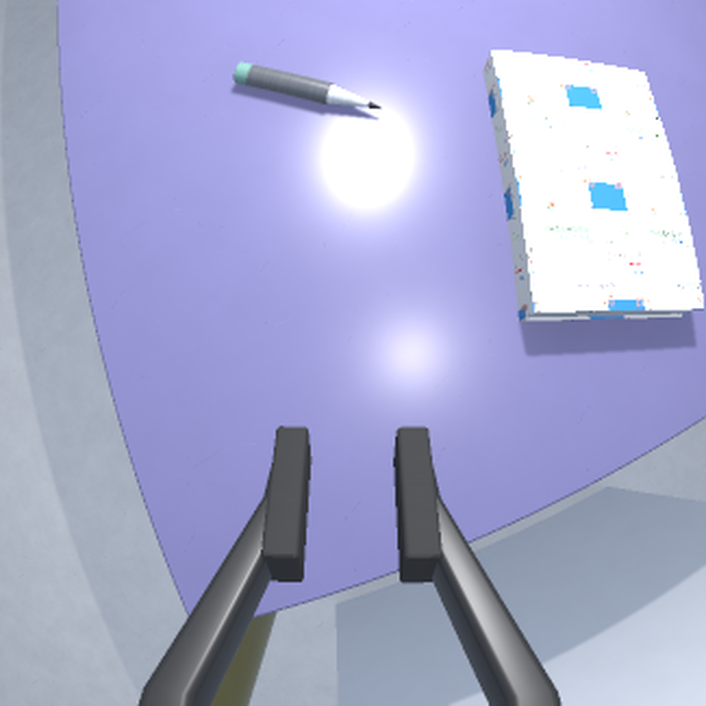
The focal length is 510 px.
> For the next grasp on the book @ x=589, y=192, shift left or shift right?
Right for the book @ x=589, y=192.
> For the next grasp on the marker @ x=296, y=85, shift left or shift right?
Left for the marker @ x=296, y=85.
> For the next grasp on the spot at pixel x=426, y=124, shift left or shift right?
Right for the spot at pixel x=426, y=124.
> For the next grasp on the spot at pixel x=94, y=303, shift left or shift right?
Left for the spot at pixel x=94, y=303.
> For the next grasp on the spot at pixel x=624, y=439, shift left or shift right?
Right for the spot at pixel x=624, y=439.
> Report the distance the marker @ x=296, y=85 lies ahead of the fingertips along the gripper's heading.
I'd say 29.3 centimeters.
